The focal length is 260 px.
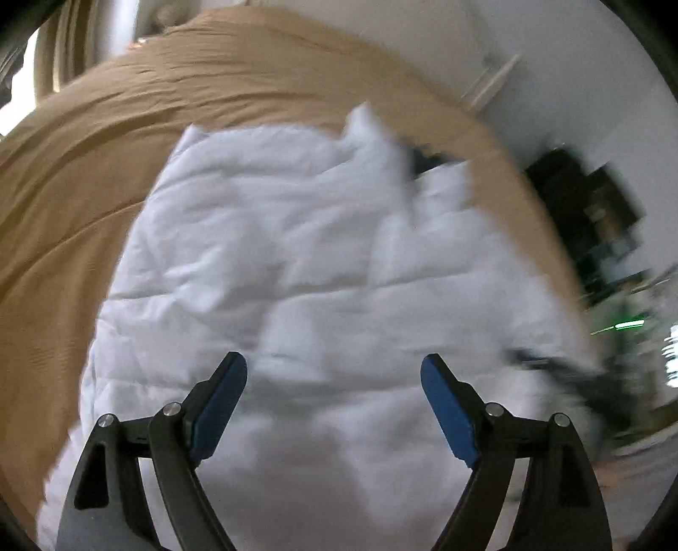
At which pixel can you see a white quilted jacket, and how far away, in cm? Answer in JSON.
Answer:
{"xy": [296, 254], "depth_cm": 17.0}

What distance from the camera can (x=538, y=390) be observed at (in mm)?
189

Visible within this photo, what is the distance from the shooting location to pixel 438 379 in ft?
0.291

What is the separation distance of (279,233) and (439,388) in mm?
137

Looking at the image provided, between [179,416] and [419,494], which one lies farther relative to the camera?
[419,494]

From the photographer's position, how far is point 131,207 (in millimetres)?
167

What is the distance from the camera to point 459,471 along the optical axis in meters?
0.118

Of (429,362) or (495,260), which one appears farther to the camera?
(495,260)

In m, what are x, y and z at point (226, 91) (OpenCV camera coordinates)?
(-0.142, -0.256, 0.260)

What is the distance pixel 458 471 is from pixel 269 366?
13.7 cm

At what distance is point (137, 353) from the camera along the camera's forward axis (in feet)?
0.373

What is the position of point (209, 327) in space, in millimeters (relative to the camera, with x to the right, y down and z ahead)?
(-69, 25, 135)

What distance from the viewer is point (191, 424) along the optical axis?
0.201ft

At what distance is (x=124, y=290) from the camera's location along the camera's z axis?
4.99 inches

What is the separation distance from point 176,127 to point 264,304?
22.7cm

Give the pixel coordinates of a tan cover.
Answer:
(76, 178)

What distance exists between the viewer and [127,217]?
0.530 feet

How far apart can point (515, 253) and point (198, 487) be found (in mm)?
412

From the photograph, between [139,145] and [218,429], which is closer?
[218,429]
